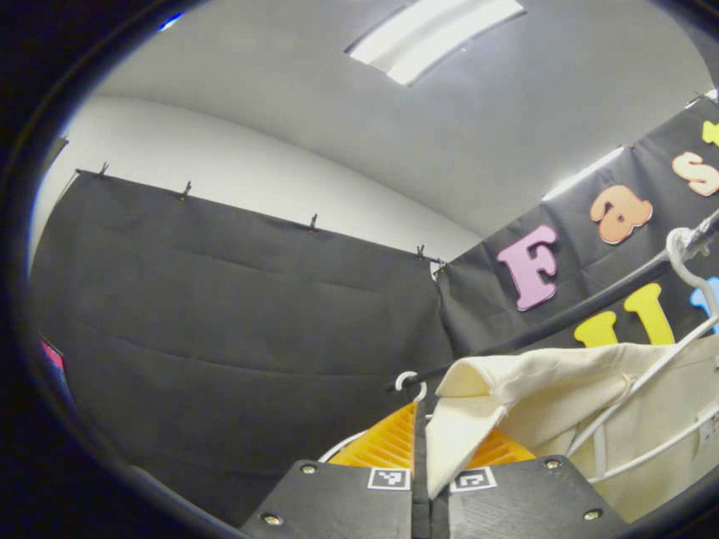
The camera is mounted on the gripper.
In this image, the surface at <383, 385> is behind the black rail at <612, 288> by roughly 27 in.
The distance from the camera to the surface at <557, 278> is 32 in.
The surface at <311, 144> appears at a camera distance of 72 in.
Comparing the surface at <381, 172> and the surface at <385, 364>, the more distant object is the surface at <381, 172>.
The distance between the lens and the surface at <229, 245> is 35 in.
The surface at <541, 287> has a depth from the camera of 34 in.
